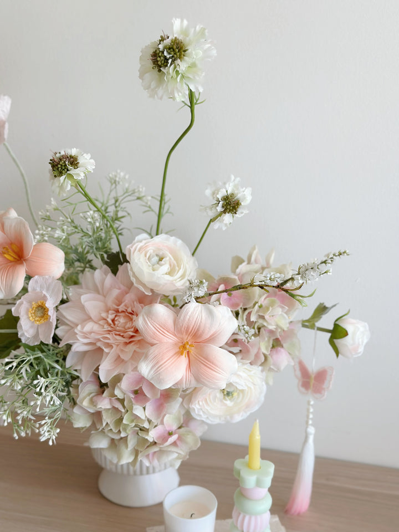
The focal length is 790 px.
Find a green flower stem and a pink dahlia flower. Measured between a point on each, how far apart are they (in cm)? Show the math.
Green flower stem: pixel (169, 155), depth ≈ 81.7 cm
Pink dahlia flower: pixel (103, 324), depth ≈ 81.5 cm
Offset in the image plane ≈ 18.8 cm
Depth offset = 81.7 - 81.5 = 0.2 cm
Distance = sqrt(offset in the image plane^2 + depth offset^2) = sqrt(18.8^2 + 0.2^2) = 18.8 cm
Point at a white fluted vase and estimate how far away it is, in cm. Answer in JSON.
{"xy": [134, 481], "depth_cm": 91.3}
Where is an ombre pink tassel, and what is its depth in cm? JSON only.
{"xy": [303, 471], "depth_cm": 92.7}
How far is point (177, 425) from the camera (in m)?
0.862
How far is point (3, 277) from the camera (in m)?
0.814
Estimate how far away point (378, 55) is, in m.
0.892
